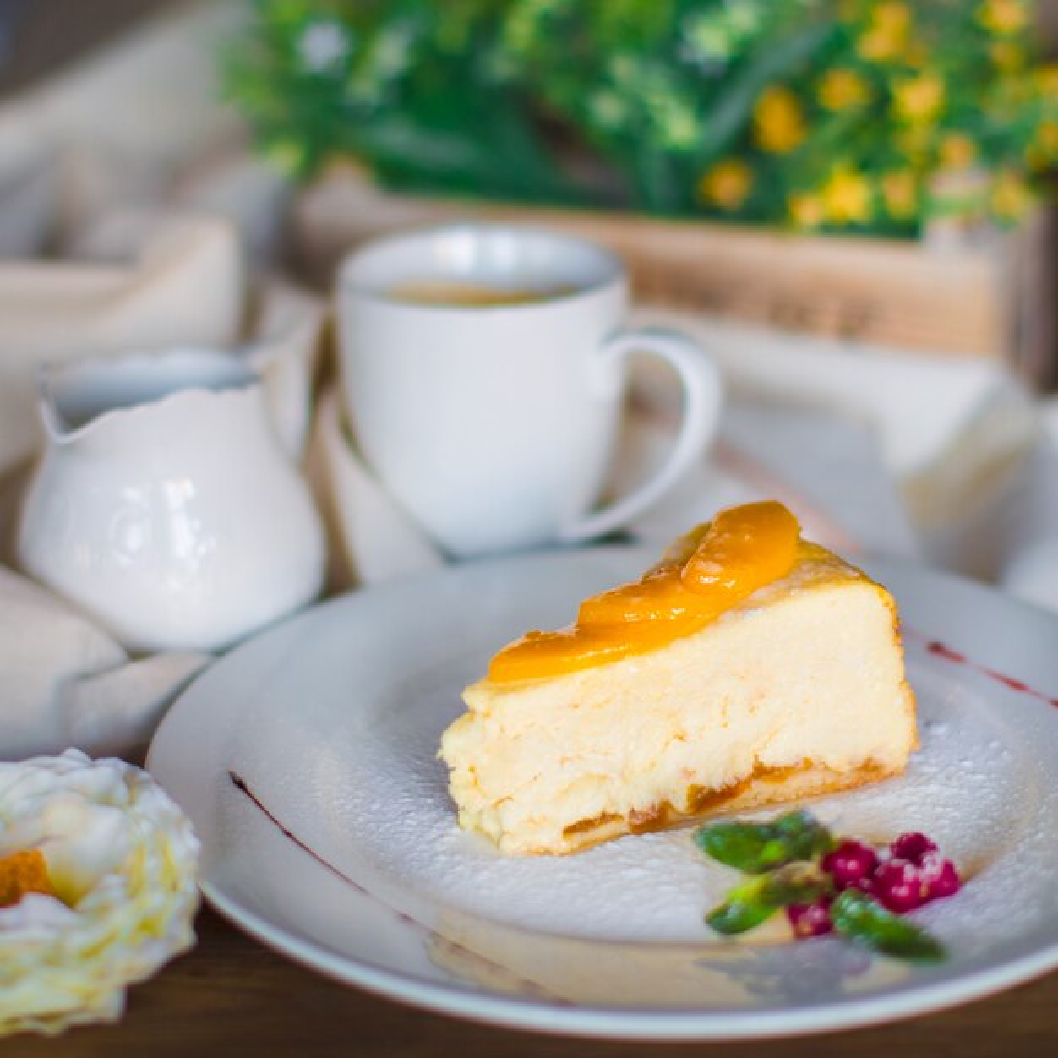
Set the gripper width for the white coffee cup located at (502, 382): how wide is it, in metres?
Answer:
0.093 meters
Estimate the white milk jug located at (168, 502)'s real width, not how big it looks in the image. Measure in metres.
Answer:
0.085 meters
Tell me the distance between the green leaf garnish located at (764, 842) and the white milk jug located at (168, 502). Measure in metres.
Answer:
0.179 meters
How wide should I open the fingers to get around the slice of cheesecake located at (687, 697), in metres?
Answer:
0.059 meters
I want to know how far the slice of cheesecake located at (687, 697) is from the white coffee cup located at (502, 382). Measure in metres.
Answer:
0.130 meters
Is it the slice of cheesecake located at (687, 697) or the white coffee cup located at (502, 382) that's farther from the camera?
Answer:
the white coffee cup
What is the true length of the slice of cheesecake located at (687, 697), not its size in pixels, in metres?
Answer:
0.112 meters
